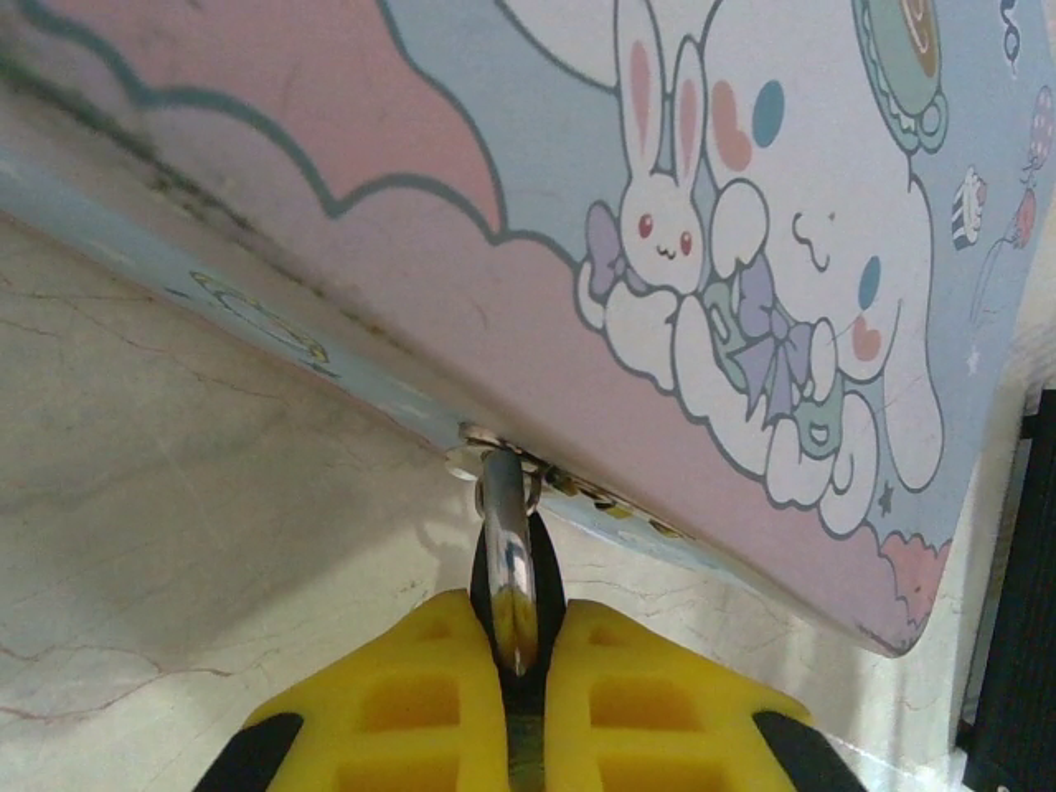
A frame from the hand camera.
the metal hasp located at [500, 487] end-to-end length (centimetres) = 2.8
